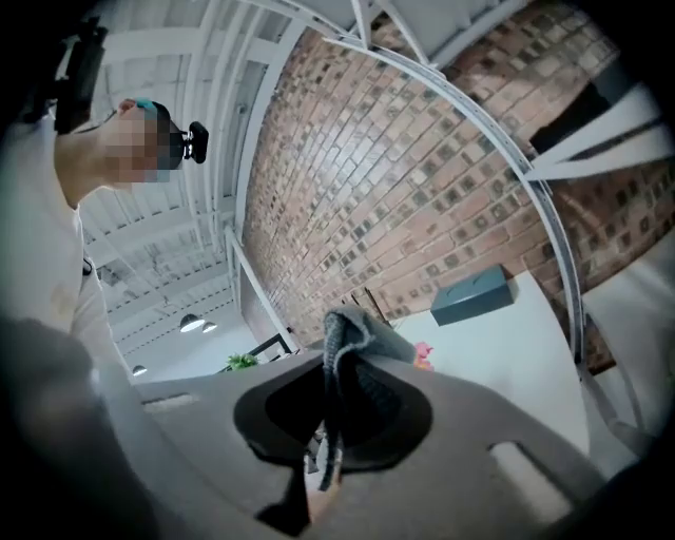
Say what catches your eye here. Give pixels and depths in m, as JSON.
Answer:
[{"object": "grey cloth", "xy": [354, 347], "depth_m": 0.091}]

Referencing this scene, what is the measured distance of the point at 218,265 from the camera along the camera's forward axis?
308.4 centimetres

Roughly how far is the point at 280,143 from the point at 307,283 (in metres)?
1.005

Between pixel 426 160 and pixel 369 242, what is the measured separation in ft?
1.290

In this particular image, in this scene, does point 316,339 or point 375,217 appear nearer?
point 375,217

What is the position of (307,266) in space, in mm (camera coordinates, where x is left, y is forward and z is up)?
(227, 1121, 39)

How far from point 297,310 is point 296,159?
1.288 meters

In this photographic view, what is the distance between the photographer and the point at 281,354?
58.33 inches

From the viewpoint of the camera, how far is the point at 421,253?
562 mm

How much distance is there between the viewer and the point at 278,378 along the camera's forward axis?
0.064 meters

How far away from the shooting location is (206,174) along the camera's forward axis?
1.085 meters

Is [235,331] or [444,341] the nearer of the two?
[444,341]

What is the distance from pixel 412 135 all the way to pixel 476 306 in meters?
0.573

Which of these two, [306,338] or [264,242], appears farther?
[306,338]

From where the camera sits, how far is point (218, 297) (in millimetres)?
3816

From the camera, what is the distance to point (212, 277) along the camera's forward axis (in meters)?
2.927

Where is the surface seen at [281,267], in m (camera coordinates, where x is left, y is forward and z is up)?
(0.544, 1.436, 0.042)

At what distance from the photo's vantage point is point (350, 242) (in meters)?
0.776
